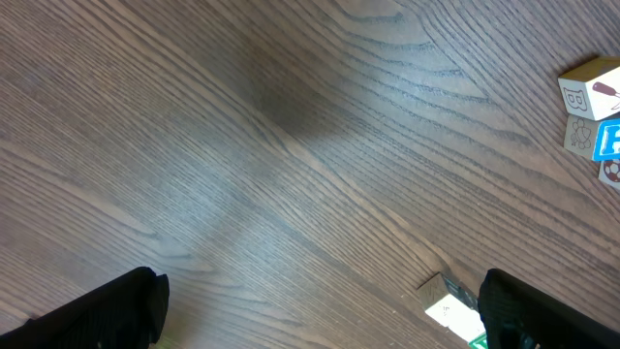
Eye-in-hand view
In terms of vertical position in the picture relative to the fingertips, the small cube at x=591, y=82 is further up.
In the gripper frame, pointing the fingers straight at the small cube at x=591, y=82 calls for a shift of 186 mm to the right and 36 mm up.
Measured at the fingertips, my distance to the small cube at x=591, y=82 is 236 mm.
